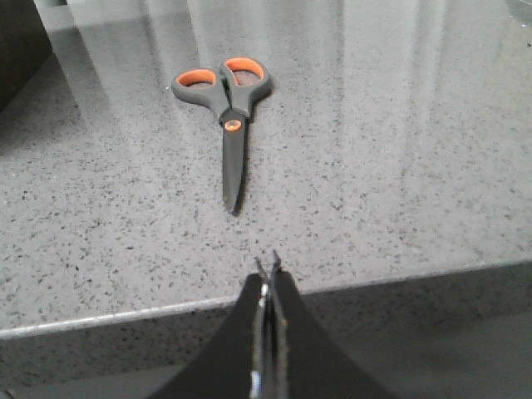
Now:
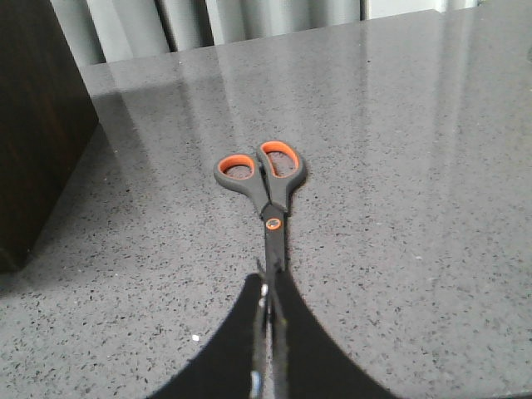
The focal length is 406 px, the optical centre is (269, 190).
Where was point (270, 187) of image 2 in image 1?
[232, 95]
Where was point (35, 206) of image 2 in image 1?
out of view
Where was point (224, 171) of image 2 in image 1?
[184, 85]
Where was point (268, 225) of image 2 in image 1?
[227, 126]
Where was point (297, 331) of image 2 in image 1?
on the gripper
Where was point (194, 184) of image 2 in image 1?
[150, 99]
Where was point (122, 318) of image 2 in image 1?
[56, 214]
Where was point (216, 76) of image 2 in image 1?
[183, 12]
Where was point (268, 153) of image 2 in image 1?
[232, 70]
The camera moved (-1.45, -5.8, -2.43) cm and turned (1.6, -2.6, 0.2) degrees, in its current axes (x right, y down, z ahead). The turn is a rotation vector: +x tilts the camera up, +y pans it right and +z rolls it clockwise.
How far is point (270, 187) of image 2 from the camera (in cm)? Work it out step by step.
Same point in image 1: (232, 95)
Lens distortion: small
Corrected for the turn = (232, 95) rotated by (-1.6, 2.6, -0.2) degrees = (250, 107)
Disparity in y = 107 - 187 = -80 px
Pixels from centre = 107 - 190 = -83 px
Depth = (focal length * move down - pixels from centre * move ahead) / disparity = (406 * (-5.8) - (-83) * (-2.43)) / (-80) = (-2354.8 - 201.69) / (-80) = -2556.49 / (-80) = 32.0 cm
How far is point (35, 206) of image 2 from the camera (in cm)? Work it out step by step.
Same point in image 1: out of view, so can't triangulate
Estimated depth: about 32.5 cm
